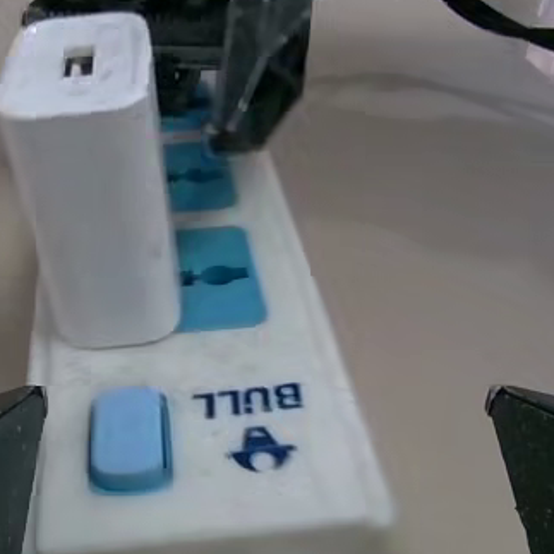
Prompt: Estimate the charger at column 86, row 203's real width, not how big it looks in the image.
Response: 23 millimeters.

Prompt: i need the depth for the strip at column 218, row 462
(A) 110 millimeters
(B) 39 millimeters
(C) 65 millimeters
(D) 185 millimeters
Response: (A) 110 millimeters

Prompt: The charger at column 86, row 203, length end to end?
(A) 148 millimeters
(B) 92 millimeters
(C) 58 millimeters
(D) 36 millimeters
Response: (C) 58 millimeters

